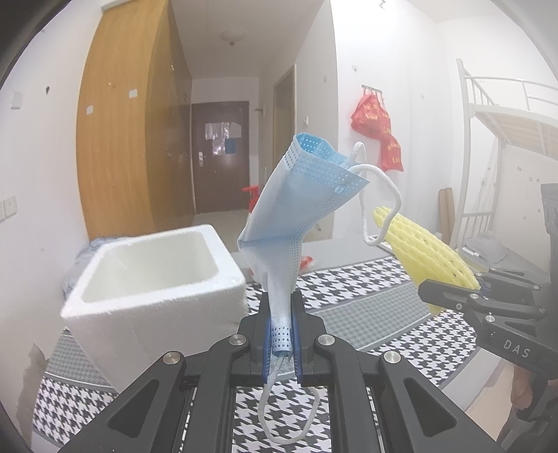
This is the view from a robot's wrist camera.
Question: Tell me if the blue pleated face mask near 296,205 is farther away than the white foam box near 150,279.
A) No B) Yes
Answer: A

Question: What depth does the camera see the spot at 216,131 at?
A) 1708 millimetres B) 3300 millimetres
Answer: B

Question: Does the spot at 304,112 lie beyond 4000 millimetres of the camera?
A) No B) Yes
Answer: A

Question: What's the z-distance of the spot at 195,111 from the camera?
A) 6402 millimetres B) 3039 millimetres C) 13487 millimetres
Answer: B

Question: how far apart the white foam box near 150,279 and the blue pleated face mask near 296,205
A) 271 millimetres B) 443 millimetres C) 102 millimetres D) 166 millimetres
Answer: A

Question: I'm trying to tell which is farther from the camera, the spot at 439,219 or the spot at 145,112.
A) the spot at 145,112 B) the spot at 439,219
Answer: B

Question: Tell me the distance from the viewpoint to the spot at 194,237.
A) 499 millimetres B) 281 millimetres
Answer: B

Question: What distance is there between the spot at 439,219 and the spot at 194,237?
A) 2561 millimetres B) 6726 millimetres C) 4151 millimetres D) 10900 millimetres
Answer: A

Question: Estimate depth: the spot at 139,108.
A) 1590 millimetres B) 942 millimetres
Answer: B

